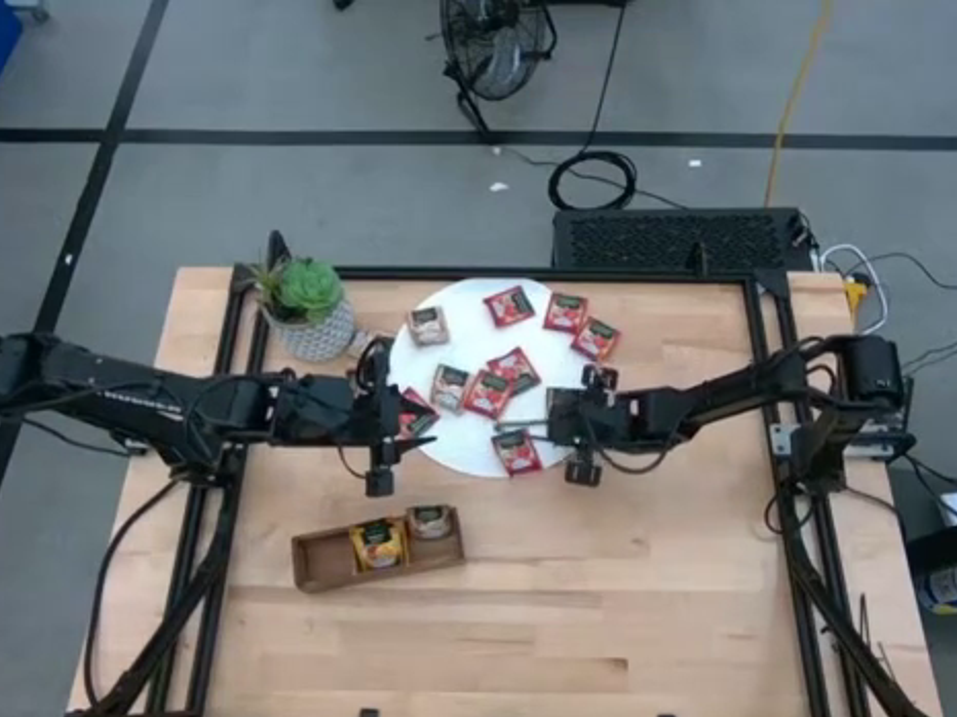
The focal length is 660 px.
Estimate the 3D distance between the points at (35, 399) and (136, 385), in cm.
10.5
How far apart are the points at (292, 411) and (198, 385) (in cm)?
12.0
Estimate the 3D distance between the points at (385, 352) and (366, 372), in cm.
3.9
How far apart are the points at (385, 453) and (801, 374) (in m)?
0.487
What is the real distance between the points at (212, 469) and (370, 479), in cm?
26.7
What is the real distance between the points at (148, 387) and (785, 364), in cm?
69.0
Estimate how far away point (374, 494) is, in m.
0.797
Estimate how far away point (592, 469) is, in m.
0.986
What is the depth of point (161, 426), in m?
0.866
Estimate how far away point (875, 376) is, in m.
0.671
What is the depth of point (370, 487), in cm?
80.6
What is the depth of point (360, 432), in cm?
77.7
